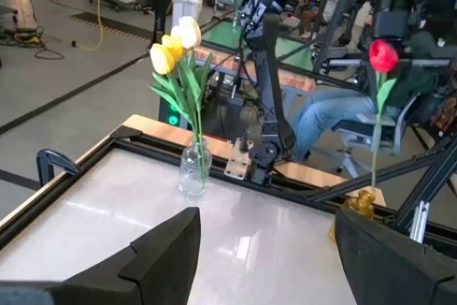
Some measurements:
TCP line-up move for the maroon tulip ... 191 millimetres right and 69 millimetres up
the maroon tulip distance along gripper axis ... 376 millimetres
